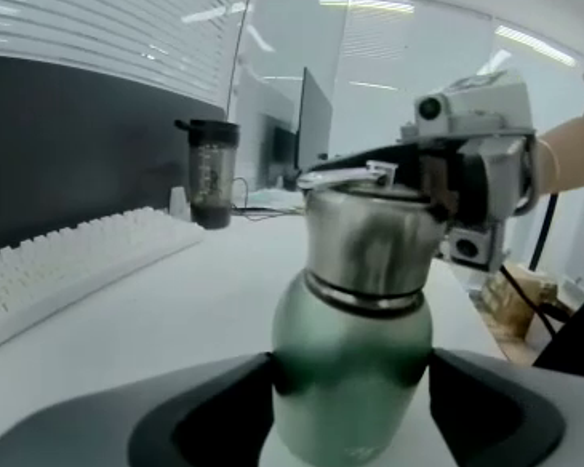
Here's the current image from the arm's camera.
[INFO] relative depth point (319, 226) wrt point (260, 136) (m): -0.789
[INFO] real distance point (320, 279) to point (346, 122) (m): 1.834
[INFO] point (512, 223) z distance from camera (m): 1.346
